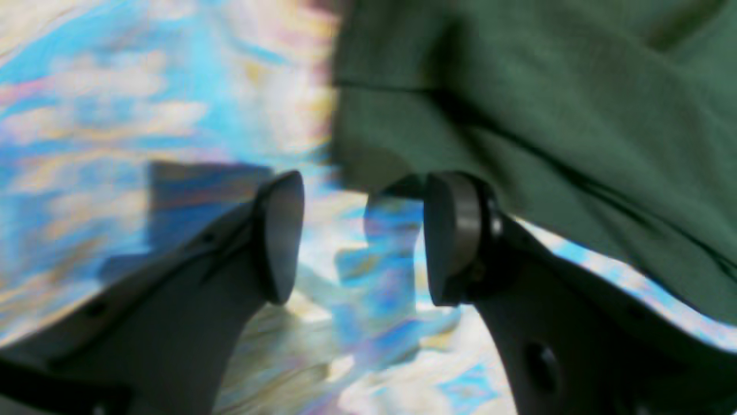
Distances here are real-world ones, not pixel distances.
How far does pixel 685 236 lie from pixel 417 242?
0.14m

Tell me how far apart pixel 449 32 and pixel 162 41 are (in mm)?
109

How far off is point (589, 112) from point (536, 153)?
0.100 feet

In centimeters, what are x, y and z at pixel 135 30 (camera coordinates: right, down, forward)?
(-8.5, -6.4, 10.9)

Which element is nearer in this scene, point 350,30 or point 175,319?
point 175,319

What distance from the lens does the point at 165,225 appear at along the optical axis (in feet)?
0.39

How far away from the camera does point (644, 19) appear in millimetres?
155

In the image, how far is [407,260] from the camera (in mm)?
141

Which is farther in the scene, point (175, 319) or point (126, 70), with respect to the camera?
point (126, 70)

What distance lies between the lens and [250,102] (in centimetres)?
12.0

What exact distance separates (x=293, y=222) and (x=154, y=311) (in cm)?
4.9

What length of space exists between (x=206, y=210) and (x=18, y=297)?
0.07 meters

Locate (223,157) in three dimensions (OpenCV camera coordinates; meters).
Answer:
(-0.058, -0.020, 0.120)

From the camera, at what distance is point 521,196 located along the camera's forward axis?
0.13 m

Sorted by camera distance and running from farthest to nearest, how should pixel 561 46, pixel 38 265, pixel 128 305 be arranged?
1. pixel 561 46
2. pixel 38 265
3. pixel 128 305

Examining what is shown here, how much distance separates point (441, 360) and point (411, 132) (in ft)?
0.36

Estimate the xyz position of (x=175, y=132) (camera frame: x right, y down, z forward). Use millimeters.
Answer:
(-74, -29, 115)

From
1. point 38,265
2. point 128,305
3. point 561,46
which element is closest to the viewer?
point 128,305

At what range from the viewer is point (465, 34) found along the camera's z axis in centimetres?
12.7

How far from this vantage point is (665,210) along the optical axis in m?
0.15

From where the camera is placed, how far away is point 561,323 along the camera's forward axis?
63 mm

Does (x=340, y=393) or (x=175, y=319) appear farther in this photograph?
(x=340, y=393)

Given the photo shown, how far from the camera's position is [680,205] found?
14.9 cm
